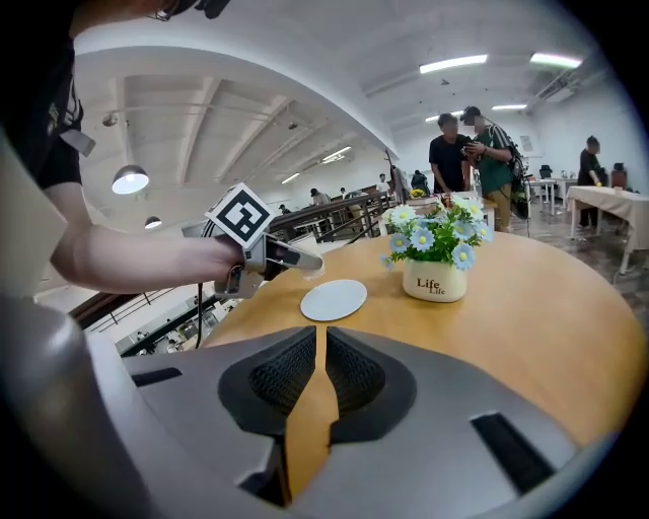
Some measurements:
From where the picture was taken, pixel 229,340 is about 0.3 m away.
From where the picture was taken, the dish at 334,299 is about 0.3 m away.
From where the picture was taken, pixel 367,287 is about 0.4 m away.
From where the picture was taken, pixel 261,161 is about 5.0 m away.
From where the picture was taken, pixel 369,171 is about 5.4 m away.
